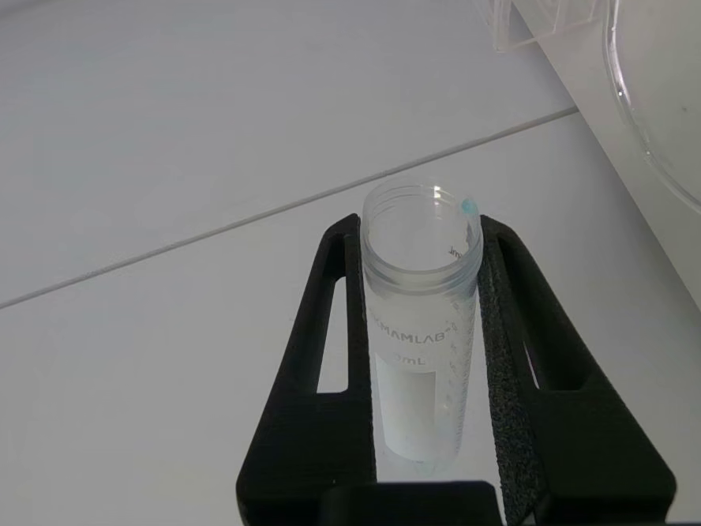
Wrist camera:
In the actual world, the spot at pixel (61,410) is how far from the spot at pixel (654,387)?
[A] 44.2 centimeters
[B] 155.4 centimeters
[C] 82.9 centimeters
[A] 44.2 centimeters
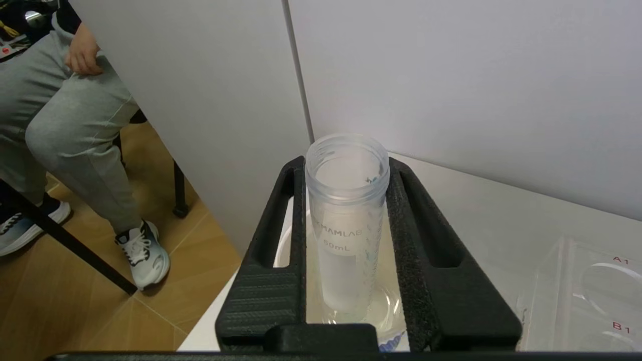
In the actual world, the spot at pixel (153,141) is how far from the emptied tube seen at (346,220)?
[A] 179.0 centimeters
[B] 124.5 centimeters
[A] 179.0 centimeters
